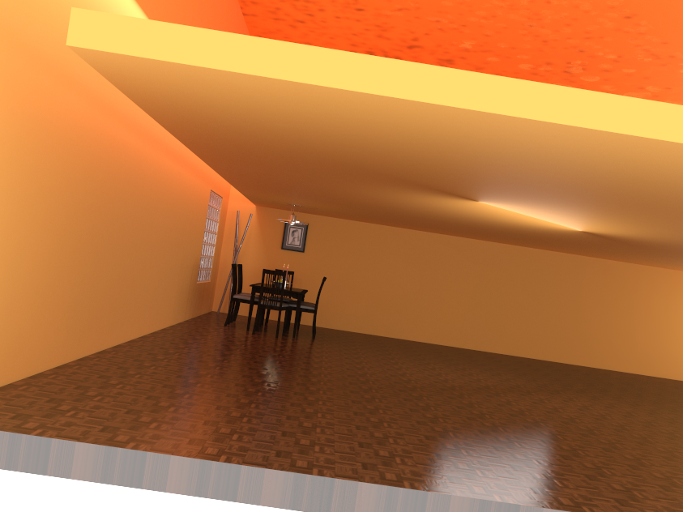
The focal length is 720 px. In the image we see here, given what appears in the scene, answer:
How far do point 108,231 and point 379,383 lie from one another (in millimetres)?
2560

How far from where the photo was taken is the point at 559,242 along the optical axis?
946cm

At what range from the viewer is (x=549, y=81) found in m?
10.8

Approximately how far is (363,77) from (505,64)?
7.75 metres

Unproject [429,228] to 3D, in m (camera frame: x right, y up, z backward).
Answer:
(1.28, 0.40, -10.52)

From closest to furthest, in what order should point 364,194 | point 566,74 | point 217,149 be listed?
point 217,149 → point 364,194 → point 566,74

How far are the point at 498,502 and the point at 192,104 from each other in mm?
2643

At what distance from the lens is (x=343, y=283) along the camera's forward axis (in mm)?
11179

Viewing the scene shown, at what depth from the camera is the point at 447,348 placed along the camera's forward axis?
35.1 ft

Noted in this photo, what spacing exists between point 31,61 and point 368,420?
9.30 ft

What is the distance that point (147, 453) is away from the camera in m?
3.16

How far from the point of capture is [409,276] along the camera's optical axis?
11.2m

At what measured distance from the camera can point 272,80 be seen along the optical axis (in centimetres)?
324

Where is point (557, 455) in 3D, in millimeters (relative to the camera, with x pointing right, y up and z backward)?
(1313, -1217, -4324)

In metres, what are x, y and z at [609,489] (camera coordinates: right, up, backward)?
(1.40, -1.22, -3.69)

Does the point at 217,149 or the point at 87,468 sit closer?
the point at 87,468

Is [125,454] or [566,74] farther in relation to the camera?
[566,74]

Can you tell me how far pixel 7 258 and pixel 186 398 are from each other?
1.31 meters

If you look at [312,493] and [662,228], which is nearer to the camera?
[312,493]

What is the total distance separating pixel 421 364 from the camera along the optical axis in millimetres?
8075

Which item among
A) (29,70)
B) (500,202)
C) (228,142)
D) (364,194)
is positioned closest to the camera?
(29,70)

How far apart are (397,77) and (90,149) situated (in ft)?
8.35

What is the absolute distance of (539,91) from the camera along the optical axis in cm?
322
